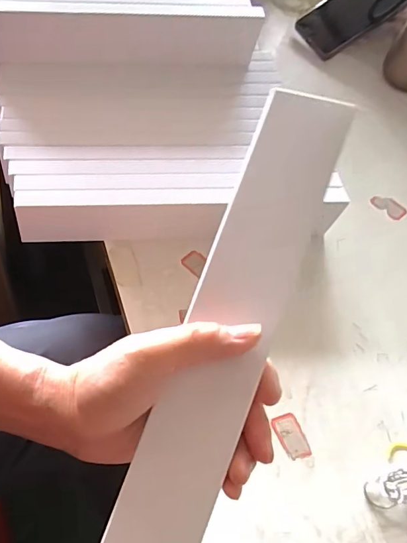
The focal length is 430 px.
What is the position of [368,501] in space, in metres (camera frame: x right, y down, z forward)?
(0.123, 0.182, 0.347)

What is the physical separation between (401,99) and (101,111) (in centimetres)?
37.7

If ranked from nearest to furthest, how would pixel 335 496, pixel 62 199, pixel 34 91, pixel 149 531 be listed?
pixel 149 531 < pixel 335 496 < pixel 62 199 < pixel 34 91

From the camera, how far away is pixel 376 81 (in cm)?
64.8

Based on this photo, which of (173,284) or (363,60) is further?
(363,60)

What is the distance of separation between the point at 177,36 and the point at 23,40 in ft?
0.53

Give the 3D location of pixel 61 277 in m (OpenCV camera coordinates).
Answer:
(-0.335, 0.019, 0.947)

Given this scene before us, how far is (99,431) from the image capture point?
0.23 m

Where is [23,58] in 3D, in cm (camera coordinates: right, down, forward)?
(-20.0, -22.5, 46.5)

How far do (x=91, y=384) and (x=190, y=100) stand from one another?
0.42m

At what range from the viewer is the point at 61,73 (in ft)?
1.61

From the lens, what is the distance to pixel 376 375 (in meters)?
0.41

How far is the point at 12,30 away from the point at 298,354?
16.92 inches

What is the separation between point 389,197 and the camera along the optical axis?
0.55 metres

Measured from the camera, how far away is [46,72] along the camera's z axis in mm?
487

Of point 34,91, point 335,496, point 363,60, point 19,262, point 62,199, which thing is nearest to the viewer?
point 335,496

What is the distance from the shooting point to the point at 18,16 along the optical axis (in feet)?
1.45

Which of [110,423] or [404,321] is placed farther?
[404,321]

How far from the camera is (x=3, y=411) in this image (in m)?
0.24

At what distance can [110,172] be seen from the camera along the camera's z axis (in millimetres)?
410

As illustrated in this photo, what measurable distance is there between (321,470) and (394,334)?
0.15m

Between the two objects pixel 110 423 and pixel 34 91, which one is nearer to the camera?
pixel 110 423

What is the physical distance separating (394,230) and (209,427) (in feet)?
1.19
